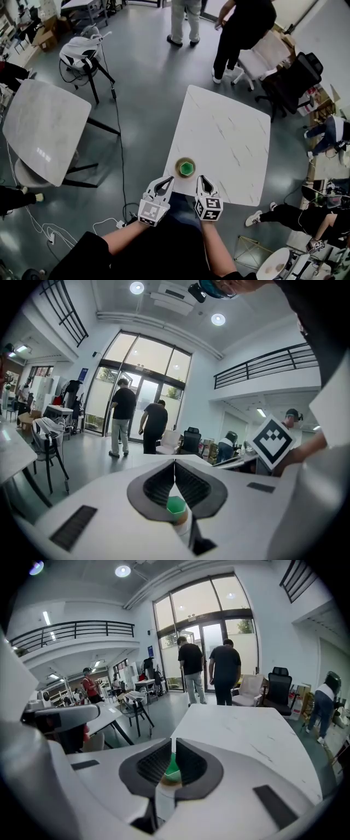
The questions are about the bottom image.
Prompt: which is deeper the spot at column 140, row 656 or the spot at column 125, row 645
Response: The spot at column 140, row 656 sits farther back.

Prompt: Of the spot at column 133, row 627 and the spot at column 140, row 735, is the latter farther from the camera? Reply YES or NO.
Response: NO

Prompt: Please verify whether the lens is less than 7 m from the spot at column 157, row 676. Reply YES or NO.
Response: YES

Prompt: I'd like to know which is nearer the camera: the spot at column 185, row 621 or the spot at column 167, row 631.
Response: The spot at column 185, row 621 is closer.

